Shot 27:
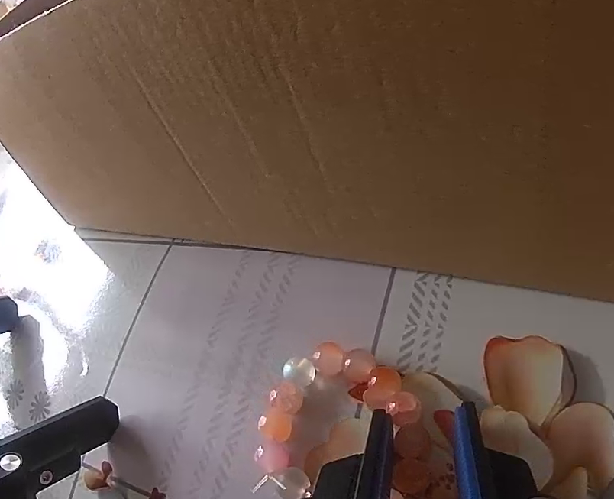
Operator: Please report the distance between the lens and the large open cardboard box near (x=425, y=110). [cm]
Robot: 9.7
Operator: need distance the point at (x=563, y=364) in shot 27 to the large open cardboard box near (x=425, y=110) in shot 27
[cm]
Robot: 8.5
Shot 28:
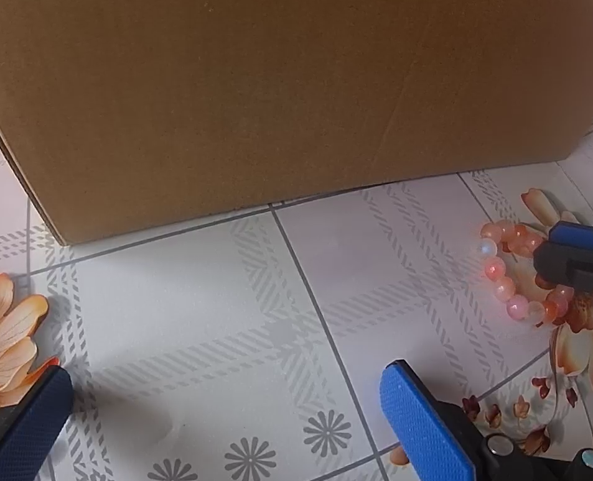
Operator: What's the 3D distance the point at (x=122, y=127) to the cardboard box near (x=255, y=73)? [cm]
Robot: 3.9
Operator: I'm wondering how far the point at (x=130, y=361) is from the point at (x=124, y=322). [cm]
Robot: 1.4
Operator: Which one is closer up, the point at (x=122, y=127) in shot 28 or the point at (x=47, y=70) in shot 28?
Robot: point at (x=47, y=70) in shot 28
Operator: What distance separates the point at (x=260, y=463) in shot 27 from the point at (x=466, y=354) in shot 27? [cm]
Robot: 7.2
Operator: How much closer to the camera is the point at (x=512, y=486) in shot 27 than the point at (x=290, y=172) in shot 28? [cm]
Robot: 6.2
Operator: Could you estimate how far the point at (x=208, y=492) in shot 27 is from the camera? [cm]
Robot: 13.1
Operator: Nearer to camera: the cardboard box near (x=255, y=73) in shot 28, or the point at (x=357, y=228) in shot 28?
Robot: cardboard box near (x=255, y=73) in shot 28
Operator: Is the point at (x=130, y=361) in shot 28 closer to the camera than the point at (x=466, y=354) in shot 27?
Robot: Yes
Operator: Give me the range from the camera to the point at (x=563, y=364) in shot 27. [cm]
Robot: 12.0
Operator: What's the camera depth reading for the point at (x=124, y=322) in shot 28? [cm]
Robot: 11.8
